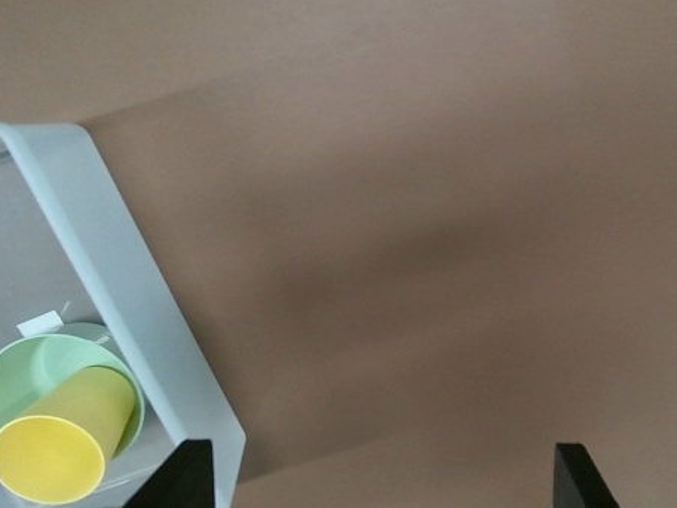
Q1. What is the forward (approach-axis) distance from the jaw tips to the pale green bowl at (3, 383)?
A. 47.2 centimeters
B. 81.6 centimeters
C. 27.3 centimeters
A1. C

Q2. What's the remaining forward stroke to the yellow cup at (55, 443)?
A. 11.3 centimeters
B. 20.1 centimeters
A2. B

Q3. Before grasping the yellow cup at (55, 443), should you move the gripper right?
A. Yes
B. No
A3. B

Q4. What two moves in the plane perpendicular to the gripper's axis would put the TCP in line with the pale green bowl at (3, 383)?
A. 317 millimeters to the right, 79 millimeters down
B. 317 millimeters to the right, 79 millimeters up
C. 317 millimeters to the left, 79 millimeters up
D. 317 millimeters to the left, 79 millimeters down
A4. D

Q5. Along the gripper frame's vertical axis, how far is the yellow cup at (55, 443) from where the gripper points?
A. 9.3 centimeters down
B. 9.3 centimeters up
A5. A

